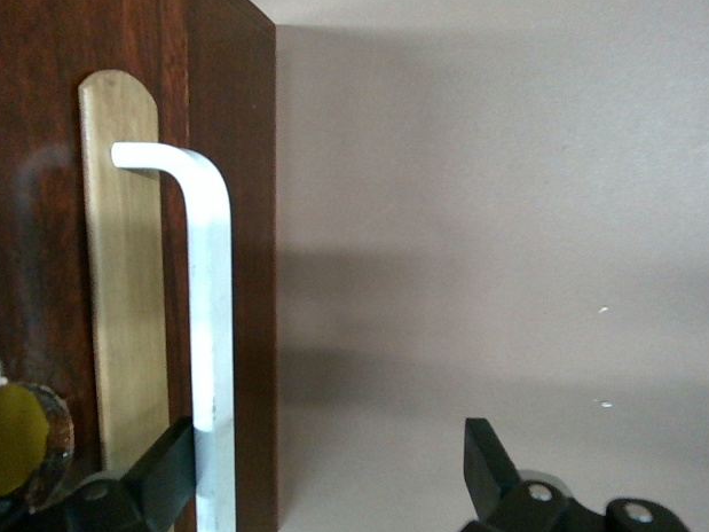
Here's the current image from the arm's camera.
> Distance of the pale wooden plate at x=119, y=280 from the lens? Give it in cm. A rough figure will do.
Roughly 14 centimetres from the viewpoint.
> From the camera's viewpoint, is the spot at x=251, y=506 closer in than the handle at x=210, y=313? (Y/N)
N
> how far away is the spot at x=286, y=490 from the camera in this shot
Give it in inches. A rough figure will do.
Estimated at 12 inches.
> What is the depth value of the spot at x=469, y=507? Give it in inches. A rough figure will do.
Approximately 11 inches.
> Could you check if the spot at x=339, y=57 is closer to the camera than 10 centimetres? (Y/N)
N
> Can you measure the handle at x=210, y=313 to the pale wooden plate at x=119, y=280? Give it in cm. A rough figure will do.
Just about 4 centimetres.
